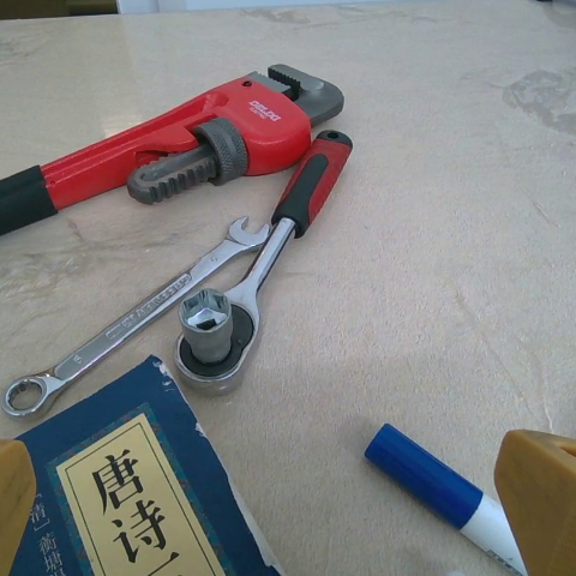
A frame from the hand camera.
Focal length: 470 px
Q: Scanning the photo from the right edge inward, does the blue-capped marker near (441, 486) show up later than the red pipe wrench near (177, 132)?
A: No
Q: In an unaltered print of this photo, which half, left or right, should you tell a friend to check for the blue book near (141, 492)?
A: Left
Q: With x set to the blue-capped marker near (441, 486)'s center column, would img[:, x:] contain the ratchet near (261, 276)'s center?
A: No
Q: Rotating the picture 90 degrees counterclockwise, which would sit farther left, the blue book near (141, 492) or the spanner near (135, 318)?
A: The spanner
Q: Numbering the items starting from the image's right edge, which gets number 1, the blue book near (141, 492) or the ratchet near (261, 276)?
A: The ratchet
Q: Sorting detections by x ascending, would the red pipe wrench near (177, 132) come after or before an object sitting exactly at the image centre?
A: Before
